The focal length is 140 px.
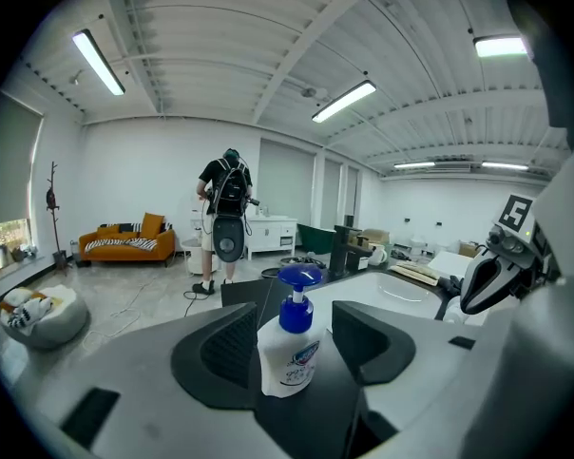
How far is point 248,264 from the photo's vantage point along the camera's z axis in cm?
240.0

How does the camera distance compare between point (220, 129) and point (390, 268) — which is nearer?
point (390, 268)

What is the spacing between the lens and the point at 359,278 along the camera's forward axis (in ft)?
1.62

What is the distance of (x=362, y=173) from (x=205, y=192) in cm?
468.3

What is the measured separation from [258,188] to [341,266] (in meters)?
2.91

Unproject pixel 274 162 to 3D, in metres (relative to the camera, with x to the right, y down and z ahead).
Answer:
(-0.303, -1.564, 3.151)

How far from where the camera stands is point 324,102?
1961mm

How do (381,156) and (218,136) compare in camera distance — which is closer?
(218,136)

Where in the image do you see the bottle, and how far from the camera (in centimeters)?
(289, 360), 9.8 centimeters

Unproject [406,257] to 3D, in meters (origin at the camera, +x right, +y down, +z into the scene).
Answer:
(3.117, 0.710, 3.046)

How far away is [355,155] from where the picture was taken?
3.87 metres

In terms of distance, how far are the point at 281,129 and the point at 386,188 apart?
4.35 m

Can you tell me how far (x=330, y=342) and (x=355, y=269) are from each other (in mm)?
380

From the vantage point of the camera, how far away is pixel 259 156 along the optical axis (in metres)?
2.99

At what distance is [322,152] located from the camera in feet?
11.71

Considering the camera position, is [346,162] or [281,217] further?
[346,162]

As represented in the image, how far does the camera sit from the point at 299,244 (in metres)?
3.49

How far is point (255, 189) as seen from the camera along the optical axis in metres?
2.97
